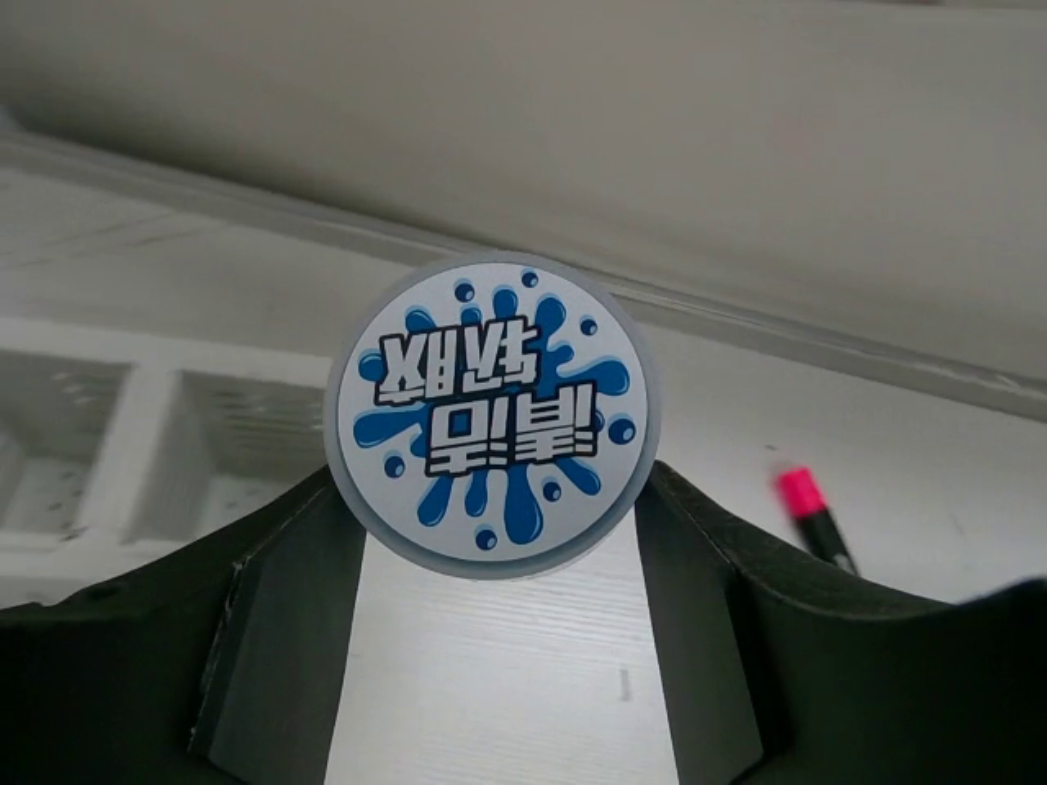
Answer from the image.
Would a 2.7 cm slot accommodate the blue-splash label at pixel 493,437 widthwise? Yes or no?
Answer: no
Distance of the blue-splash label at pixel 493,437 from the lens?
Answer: 11.2 cm
